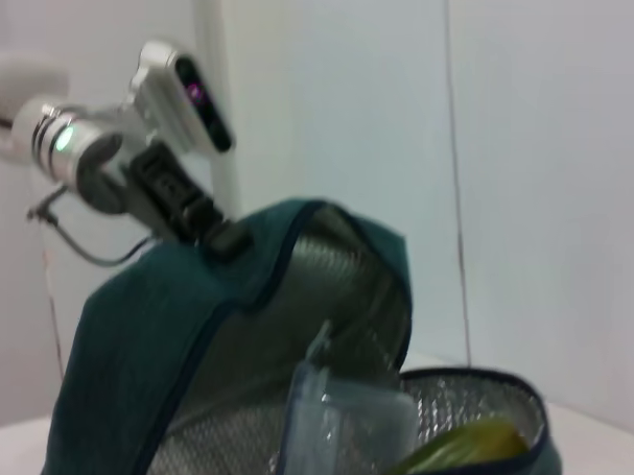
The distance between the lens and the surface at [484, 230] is 0.62 m.
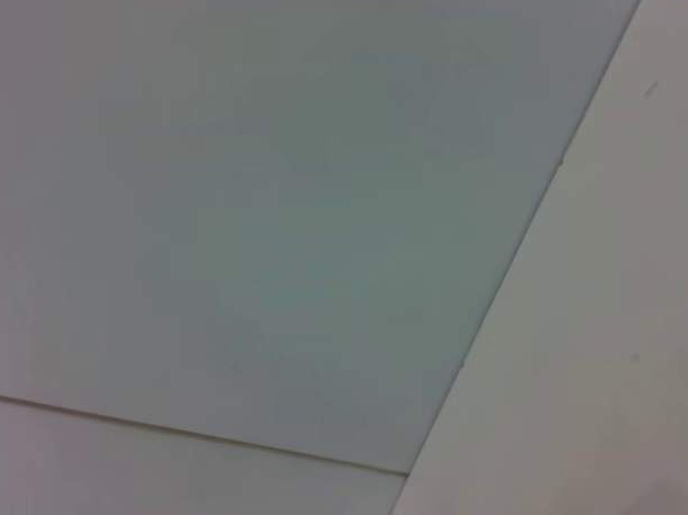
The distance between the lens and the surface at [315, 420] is 0.43 m.
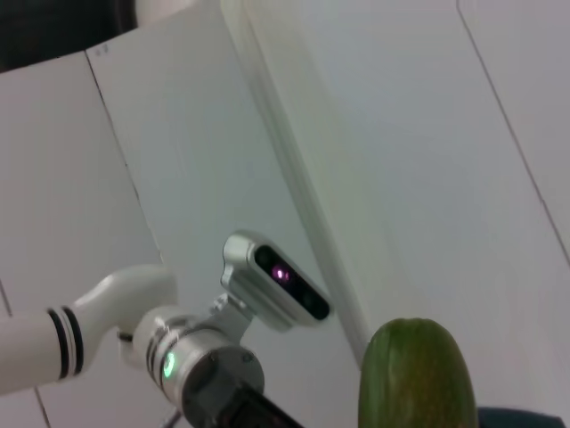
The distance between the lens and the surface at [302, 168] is 1.17 m.
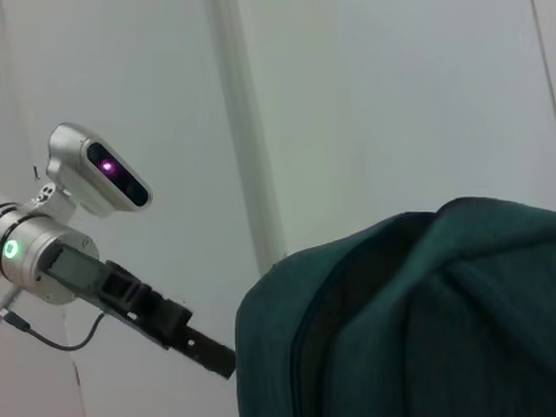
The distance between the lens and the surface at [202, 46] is 1.43 m.
